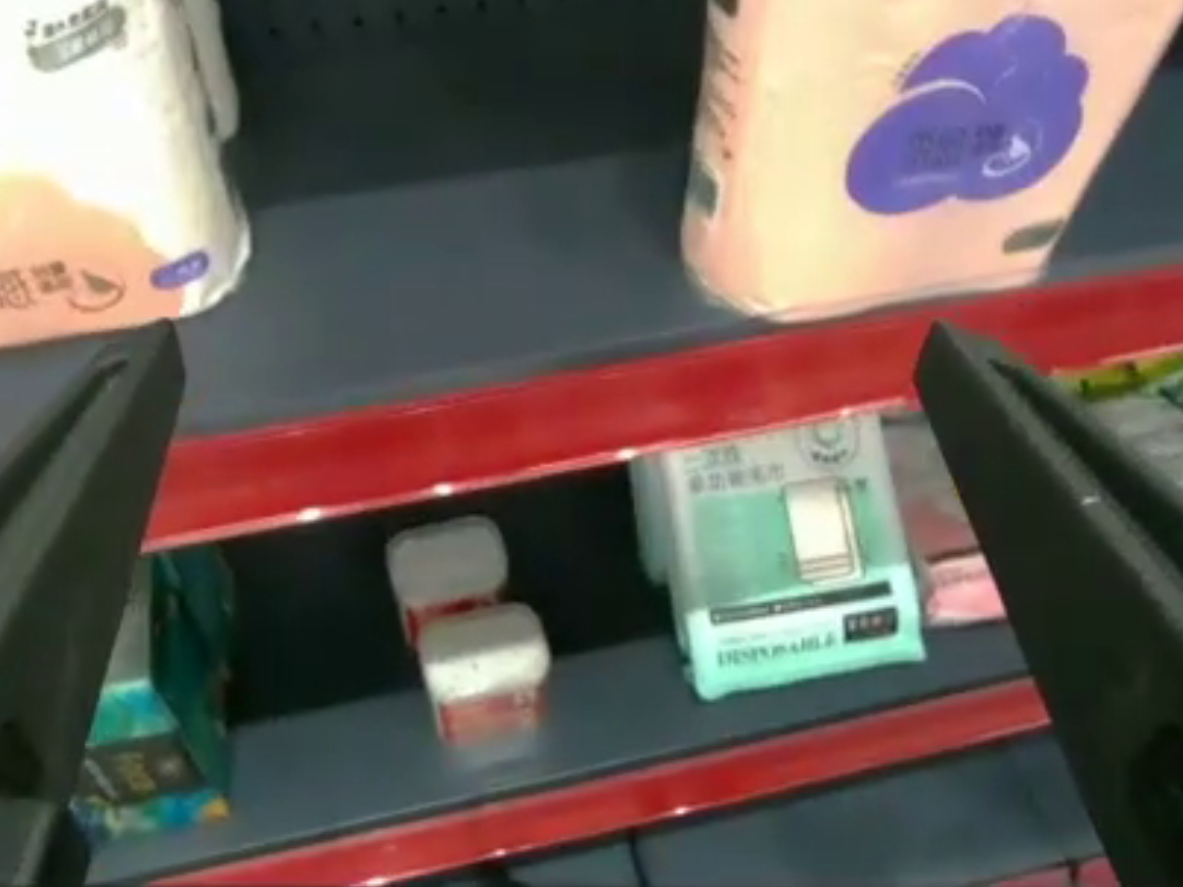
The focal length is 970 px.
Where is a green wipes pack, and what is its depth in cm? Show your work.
Position in the image: (773, 541)
Endpoints: (667, 582), (902, 534)
Size in pixels = √((902 - 667)² + (582 - 534)²) = 240 px
Real size ≈ 17.9 cm
Depth = focal length × real size / size in pixels = 970 × 17.9 / 240 = 72.3 cm
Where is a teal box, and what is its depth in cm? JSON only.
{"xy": [154, 768], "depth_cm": 57.4}
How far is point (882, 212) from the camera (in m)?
0.35
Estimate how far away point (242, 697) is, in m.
0.70
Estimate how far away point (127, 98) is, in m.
0.33
